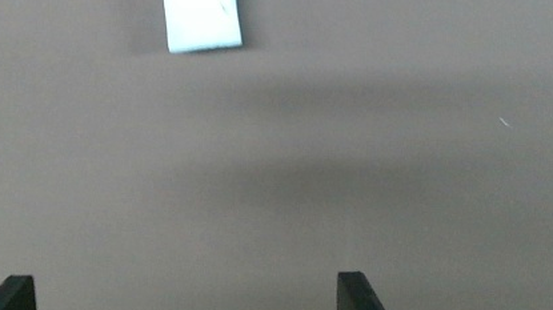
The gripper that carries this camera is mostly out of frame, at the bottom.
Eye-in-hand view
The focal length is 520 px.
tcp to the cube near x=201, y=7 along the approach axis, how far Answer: approximately 249 millimetres
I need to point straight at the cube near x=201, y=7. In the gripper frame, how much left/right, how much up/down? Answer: 5 millimetres to the left, 122 millimetres up
